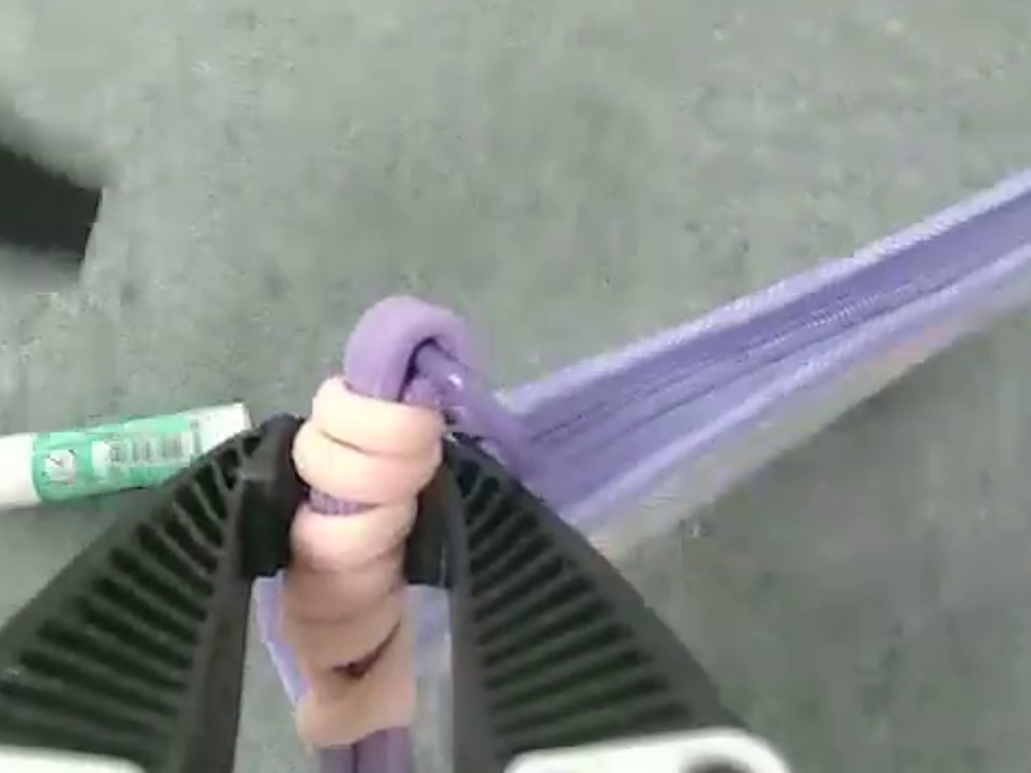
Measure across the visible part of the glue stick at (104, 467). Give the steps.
Physical size ~ 1.9 cm
Opposite edges: (98, 425), (109, 492)
Size in pixels = sqrt((109 - 98)**2 + (492 - 425)**2) = 68 px
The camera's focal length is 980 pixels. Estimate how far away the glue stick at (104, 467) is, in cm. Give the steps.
Depth = focal length * physical size / size in pixels = 980 * 1.9 / 68 = 27.4 cm
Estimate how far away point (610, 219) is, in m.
0.332
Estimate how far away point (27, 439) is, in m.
0.279
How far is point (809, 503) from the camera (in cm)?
28.6
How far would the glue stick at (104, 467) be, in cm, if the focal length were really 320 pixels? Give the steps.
Depth = focal length * physical size / size in pixels = 320 * 1.9 / 68 = 8.9 cm
